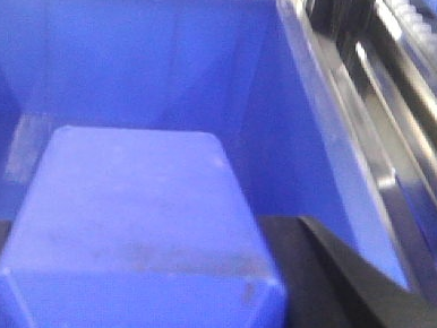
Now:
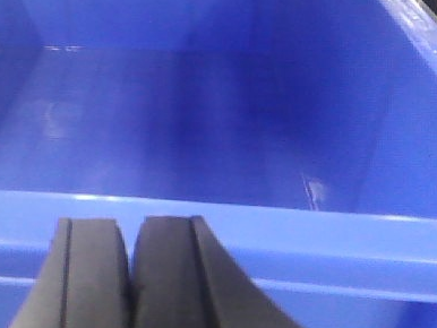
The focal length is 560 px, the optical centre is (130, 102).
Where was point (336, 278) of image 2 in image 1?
out of view
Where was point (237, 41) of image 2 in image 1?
[210, 120]
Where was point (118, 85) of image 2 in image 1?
hidden
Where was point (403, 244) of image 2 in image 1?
out of view
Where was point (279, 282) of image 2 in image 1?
out of view
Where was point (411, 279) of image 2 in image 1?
out of view
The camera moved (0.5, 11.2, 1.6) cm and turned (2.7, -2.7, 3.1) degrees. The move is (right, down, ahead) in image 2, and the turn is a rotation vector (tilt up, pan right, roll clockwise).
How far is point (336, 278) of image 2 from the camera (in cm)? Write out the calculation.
In image 1: out of view, so can't triangulate
Depth ~ 15.5 cm
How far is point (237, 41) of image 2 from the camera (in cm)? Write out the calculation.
In image 1: (210, 120)
Lens distortion: small
Without the rotation = (210, 120) rotated by (-2.7, 2.7, -3.1) degrees = (239, 142)
Disparity in y = 142 - 41 = 101 px
Pixels from centre = 142 - 102 = 40 px
Depth = (focal length * move down - pixels from centre * move ahead) / disparity = (560 * 11.2 - 40 * 1.6) / 101 = (6272 - 64) / 101 = 6208 / 101 = 61.5 cm
